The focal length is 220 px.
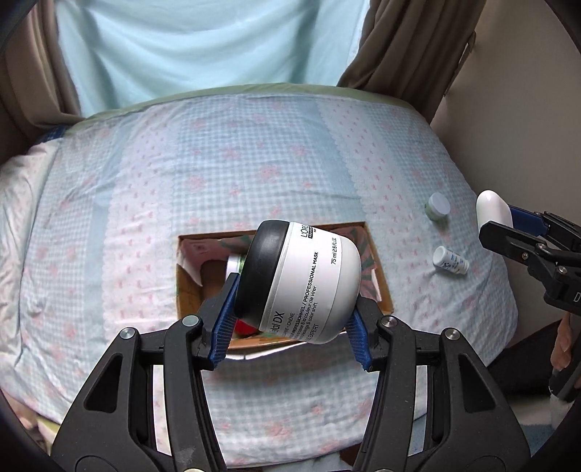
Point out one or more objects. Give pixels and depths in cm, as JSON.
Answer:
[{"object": "cardboard box", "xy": [381, 286], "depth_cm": 33.3}, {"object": "tilted white mask jar", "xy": [305, 280], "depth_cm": 8.1}, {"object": "little white bottle", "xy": [450, 261], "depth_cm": 42.7}]

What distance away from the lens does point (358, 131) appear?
624mm

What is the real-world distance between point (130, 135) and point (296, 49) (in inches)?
29.07

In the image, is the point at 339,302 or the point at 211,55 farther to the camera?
the point at 211,55

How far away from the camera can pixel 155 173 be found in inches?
18.34

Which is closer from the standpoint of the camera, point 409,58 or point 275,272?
point 275,272

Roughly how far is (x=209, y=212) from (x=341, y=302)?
0.410m

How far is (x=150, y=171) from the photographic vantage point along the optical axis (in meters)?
0.467

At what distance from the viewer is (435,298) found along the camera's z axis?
0.421 m

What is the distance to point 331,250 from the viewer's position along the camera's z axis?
0.089m

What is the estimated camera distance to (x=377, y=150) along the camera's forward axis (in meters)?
0.600

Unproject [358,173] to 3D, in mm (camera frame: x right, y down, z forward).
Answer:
(174, -126, 548)

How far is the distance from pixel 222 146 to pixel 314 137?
0.818 ft

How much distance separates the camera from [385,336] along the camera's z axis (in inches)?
2.77

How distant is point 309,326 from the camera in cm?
8.4

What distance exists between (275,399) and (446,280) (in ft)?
1.537

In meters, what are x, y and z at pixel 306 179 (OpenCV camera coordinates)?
(0.037, -0.099, 0.512)

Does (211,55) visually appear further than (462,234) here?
Yes
